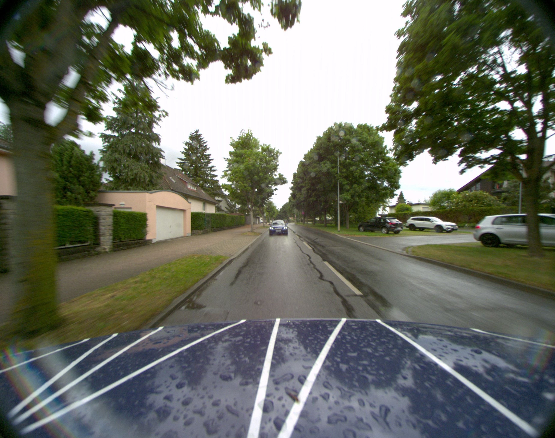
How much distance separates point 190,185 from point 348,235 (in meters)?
26.2

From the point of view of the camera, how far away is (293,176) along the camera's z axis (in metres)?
33.2

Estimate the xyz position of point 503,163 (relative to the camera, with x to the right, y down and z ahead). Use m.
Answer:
(7.78, -2.00, 6.75)

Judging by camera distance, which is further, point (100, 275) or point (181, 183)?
point (181, 183)

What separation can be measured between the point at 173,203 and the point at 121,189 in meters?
6.55

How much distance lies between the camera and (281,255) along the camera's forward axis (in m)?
8.84

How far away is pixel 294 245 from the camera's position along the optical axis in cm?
1166

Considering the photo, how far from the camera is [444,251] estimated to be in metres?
8.05

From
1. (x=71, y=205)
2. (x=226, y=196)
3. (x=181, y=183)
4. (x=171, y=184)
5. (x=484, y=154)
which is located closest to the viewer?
(x=484, y=154)

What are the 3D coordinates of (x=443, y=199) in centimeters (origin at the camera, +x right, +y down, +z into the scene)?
(2791, -360, 3302)

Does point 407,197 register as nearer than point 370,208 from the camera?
No

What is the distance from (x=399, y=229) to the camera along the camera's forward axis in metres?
17.0

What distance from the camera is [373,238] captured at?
13808 millimetres

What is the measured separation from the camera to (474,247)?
9.32 meters

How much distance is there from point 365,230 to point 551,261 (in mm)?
13842

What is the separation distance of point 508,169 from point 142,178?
21941mm

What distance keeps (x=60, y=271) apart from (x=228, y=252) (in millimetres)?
5591

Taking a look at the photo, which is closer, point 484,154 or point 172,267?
point 172,267

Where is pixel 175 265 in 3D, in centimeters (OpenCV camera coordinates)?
(-359, 154, 675)

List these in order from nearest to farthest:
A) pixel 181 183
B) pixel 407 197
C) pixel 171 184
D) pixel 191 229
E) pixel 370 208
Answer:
pixel 191 229, pixel 171 184, pixel 370 208, pixel 181 183, pixel 407 197

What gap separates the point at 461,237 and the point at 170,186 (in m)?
28.3

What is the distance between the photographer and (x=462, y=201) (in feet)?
95.4

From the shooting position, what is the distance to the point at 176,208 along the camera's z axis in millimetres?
15180
